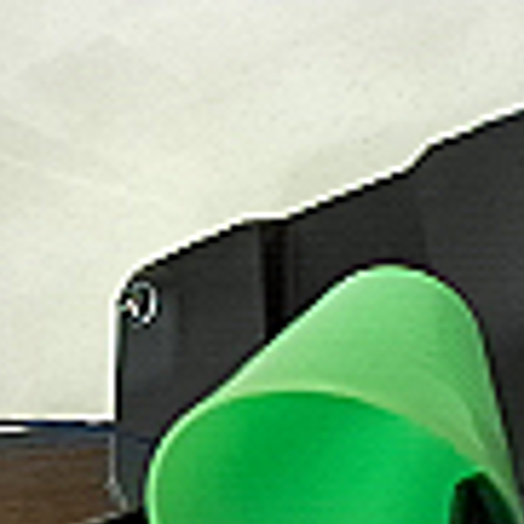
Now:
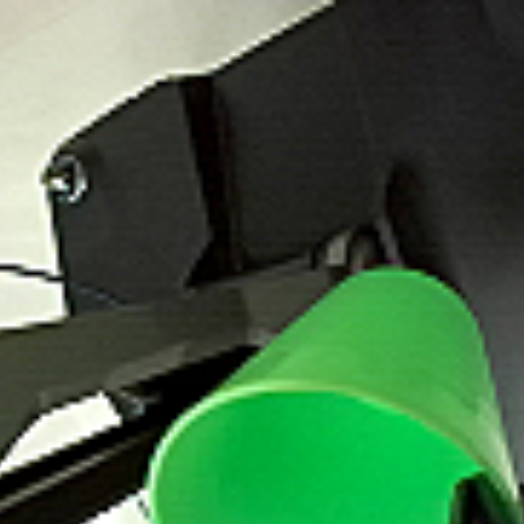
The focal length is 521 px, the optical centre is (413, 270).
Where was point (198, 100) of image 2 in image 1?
[273, 241]
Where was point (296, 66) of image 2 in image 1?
[369, 219]
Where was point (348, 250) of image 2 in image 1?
hidden
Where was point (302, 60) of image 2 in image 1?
[375, 214]
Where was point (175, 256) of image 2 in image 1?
hidden
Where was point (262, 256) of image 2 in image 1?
hidden
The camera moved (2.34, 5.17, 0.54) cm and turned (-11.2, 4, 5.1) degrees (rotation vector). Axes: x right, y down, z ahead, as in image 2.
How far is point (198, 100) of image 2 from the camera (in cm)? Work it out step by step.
Same point in image 1: (273, 241)
Lens distortion: small
Corrected for the turn = (273, 241) rotated by (11.2, -4, -5.1) degrees = (222, 150)
Shift in y = 150 - 100 = 50 px
Pixels from centre = 150 - 270 = -120 px
Depth = (focal length * move down - pixels from centre * move ahead) / shift = (521 * 5.17 - (-120) * 0.54) / 50 = (2693.57 - (-64.8)) / 50 = 2758.37 / 50 = 55.2 cm
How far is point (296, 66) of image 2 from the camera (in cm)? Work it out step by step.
Same point in image 1: (369, 219)
Lens distortion: small
Corrected for the turn = (369, 219) rotated by (11.2, -4, -5.1) degrees = (320, 118)
Shift in y = 118 - 66 = 52 px
Pixels from centre = 118 - 270 = -152 px
Depth = (focal length * move down - pixels from centre * move ahead) / shift = (521 * 5.17 - (-152) * 0.54) / 52 = (2693.57 - (-82.08)) / 52 = 2775.65 / 52 = 53.4 cm
